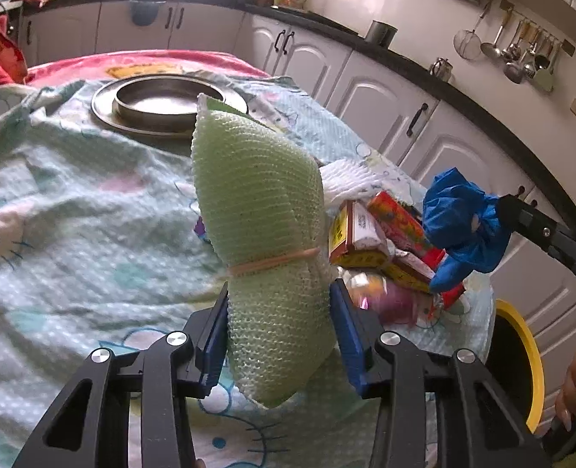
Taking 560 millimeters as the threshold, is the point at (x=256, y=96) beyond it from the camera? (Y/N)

N.

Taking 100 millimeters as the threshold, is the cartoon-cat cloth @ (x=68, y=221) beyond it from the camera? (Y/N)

Y.

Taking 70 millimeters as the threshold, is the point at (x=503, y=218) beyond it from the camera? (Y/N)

Y.

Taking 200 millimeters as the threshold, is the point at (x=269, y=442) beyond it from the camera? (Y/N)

N.

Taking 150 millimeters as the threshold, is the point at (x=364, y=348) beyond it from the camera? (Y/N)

N.

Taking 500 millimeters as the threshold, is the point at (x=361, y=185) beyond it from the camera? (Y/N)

N.

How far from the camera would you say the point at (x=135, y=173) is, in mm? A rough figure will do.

181

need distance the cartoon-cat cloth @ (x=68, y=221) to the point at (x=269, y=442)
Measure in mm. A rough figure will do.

183

